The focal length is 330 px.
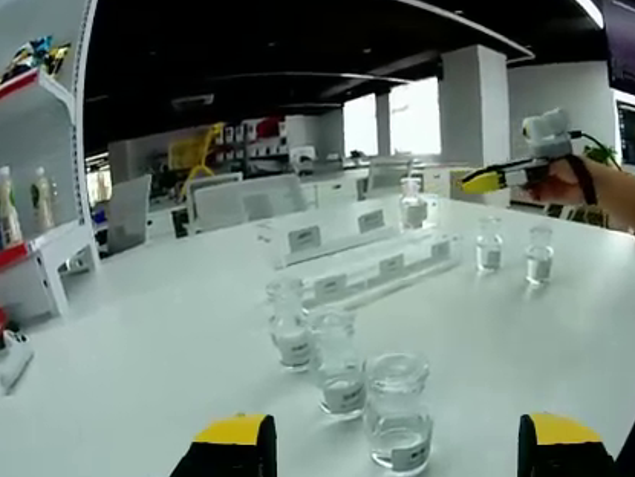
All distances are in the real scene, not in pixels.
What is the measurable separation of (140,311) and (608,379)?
68.3 cm

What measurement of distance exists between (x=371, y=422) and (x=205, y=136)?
2721mm

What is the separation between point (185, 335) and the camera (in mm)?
420

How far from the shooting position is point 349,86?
17.702 feet

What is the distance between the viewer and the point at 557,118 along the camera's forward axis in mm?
352

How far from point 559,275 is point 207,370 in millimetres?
552

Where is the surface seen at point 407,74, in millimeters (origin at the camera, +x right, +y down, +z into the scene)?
(1403, -2876, 4932)

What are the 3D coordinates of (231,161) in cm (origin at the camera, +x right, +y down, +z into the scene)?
(-174.4, -151.2, 616.0)

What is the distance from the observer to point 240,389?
0.300 meters

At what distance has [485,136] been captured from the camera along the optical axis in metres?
3.818

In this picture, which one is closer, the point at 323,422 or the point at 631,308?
the point at 323,422

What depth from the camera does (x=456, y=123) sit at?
415.1 centimetres

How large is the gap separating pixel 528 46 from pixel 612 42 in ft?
14.379

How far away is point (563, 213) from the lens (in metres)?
1.867

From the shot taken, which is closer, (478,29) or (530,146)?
(530,146)

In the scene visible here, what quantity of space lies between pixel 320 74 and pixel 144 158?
11.485 feet

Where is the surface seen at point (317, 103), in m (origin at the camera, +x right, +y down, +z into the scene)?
(-0.100, -2.531, 5.737)

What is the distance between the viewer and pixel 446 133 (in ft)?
14.346

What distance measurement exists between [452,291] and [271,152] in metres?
5.975

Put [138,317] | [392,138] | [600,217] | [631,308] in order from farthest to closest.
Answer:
[392,138] > [600,217] > [138,317] > [631,308]

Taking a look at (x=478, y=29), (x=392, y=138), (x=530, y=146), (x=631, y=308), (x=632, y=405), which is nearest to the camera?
(x=632, y=405)

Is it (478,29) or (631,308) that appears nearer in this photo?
(631,308)

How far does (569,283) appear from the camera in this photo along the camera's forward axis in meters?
0.399
